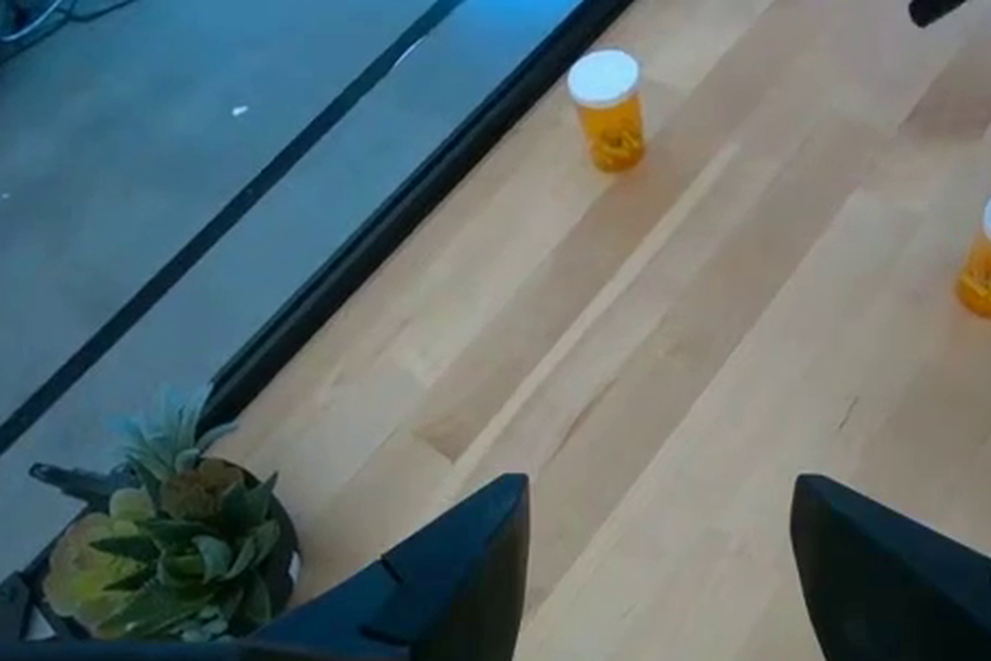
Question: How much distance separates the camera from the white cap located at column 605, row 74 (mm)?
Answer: 439 millimeters.

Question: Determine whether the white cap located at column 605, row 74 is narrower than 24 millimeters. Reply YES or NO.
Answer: NO

